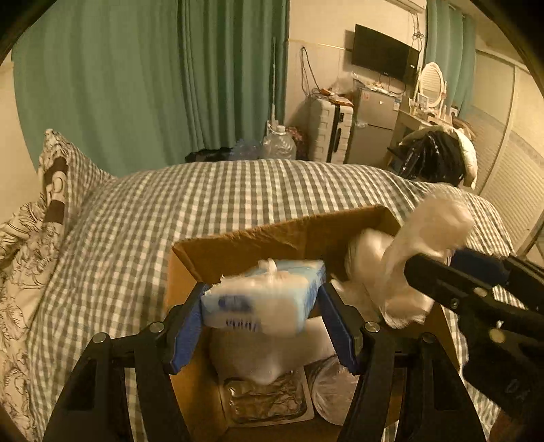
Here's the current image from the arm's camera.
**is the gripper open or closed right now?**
it's partly open, with its fingers on either side of a blue and white pack.

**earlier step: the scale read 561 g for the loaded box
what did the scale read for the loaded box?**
561 g

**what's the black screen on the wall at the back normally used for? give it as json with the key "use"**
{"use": "watching shows and videos"}

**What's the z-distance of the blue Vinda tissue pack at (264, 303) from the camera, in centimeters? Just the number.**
8.7

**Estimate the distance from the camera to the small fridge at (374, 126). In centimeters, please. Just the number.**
139.2

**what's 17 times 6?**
it's 102

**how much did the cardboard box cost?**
i can't tell what the box cost from a photo.

